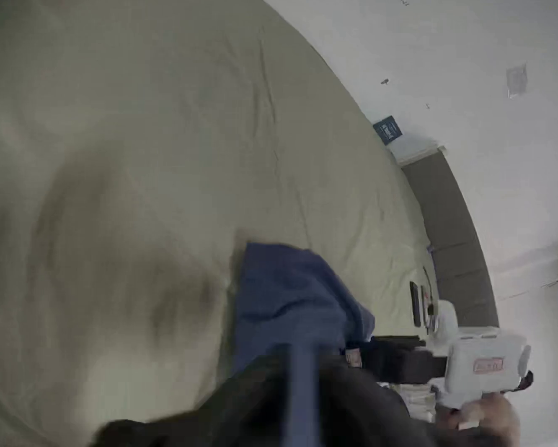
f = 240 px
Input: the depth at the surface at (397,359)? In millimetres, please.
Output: Looks like 199 mm.
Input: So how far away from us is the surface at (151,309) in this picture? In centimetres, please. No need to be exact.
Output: That's 13 cm.
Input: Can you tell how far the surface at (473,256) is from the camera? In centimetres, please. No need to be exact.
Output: It's 88 cm away.
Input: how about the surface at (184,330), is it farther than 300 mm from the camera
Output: no
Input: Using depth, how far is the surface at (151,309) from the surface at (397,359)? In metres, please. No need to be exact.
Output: I'd say 0.23 m.
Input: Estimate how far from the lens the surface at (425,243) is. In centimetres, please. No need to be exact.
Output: Approximately 99 cm.
